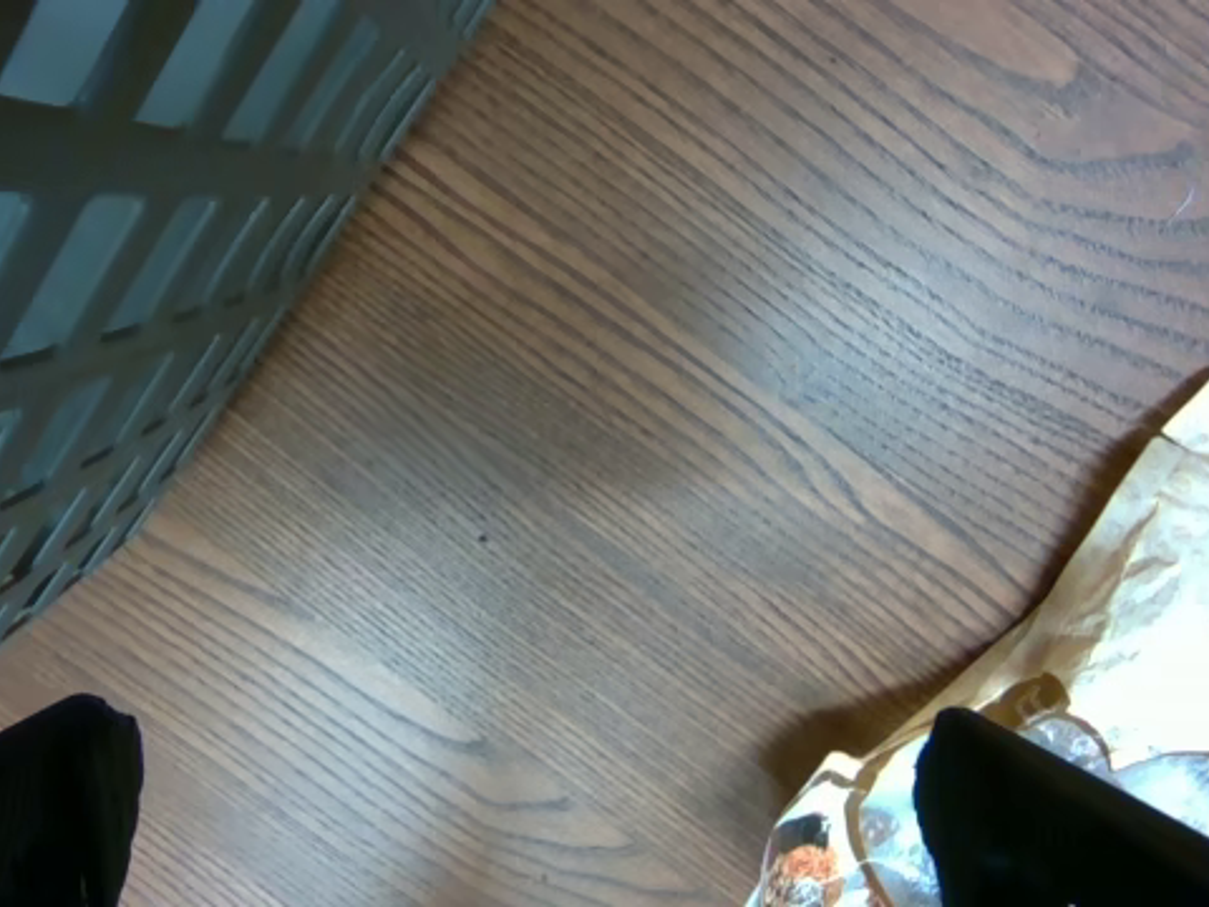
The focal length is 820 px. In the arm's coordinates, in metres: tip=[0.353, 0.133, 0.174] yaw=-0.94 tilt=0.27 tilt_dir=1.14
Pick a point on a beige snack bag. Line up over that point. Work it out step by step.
Beige snack bag: at (1152, 676)
Spot straight below the gripper: (590, 438)
Offset right in the picture ≈ 0.165 m
Offset up in the picture ≈ -0.057 m
Picture right, in the arm's axes = (cos(yaw), sin(yaw)) = (cos(-0.94), sin(-0.94)) = (0.590, -0.808)
Picture up, in the arm's axes = (-sin(yaw), cos(yaw)) = (0.808, 0.590)
Move = offset right * picture right + offset up * picture up = 0.165 * (0.590, -0.808) + (-0.057) * (0.808, 0.590) = (0.051, -0.167) m
Goal = tip + move = (0.353, 0.133) + (0.051, -0.167) = (0.404, -0.034) m
Length of the move = sqrt(0.051^2 + (-0.167)^2) = 0.175 m
Lined up before moving (within 0.02 m)? 0.175 >= 0.02, so no
